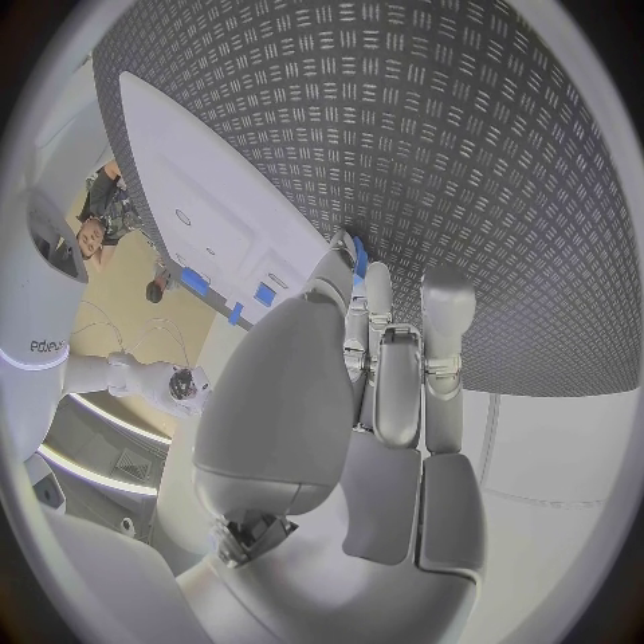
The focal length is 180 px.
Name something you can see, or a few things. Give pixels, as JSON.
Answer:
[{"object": "black textured table", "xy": [509, 163]}]

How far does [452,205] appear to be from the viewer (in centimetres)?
7.4

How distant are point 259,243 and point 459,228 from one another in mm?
158

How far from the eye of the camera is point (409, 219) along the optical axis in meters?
0.09

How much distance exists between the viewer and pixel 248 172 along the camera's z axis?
10.2 centimetres

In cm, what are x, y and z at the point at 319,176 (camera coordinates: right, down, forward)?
(-0.4, -7.0, 9.4)

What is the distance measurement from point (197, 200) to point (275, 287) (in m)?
0.12

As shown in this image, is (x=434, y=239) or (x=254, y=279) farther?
(x=254, y=279)

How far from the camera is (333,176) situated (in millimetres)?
91

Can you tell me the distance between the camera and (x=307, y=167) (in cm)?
9.1

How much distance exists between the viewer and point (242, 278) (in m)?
0.24

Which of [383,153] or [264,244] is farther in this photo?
[264,244]

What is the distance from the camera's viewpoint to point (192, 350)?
143.4 centimetres

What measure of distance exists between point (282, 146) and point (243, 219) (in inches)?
2.78

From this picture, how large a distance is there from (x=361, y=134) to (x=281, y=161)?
0.05 metres

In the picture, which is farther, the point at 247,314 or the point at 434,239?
the point at 247,314

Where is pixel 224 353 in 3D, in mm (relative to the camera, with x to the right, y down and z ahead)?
(-877, 201, 1426)

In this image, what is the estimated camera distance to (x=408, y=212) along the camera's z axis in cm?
9.0
